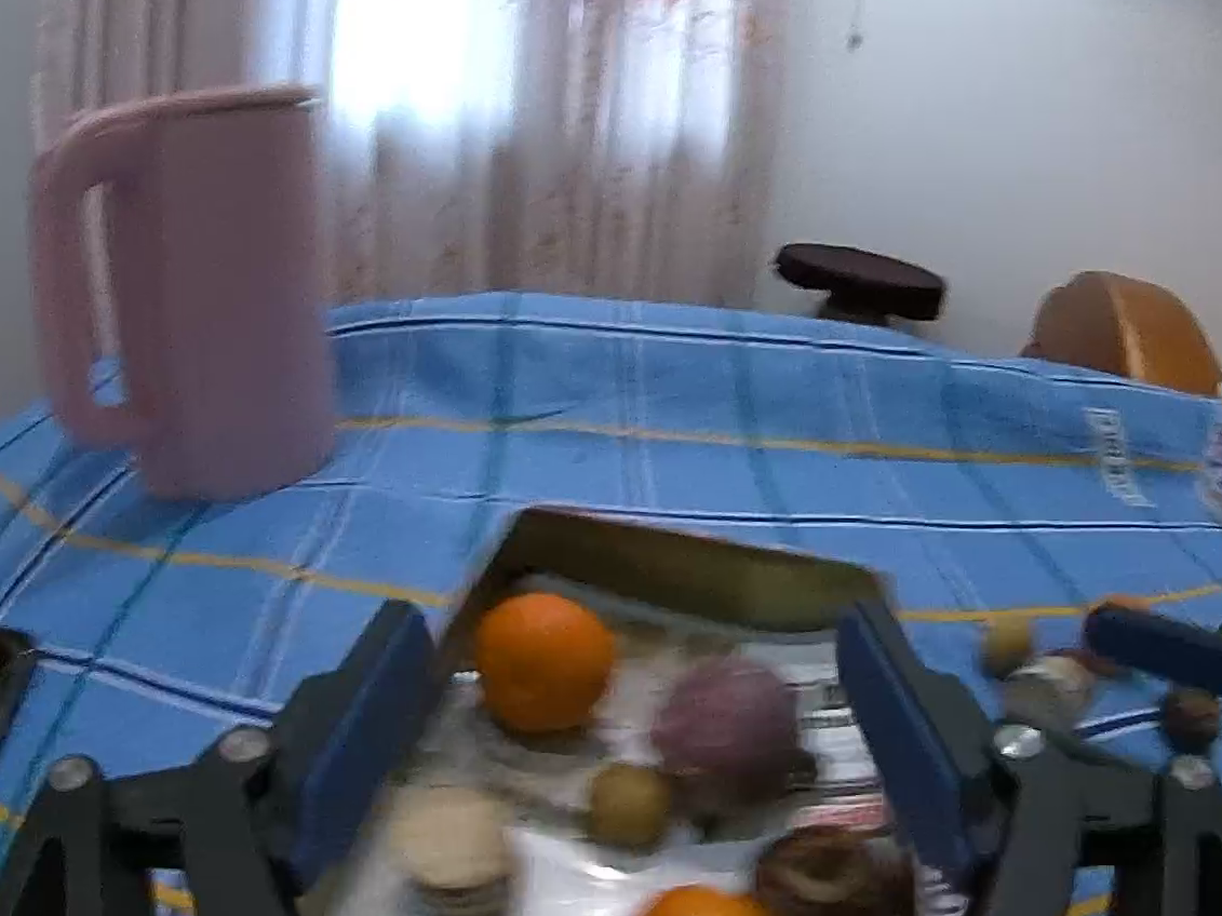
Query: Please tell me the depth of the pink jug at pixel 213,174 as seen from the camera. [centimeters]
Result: 24.6 cm
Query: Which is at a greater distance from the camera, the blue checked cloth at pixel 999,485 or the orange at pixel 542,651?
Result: the blue checked cloth
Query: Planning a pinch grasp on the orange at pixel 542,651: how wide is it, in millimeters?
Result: 44 mm
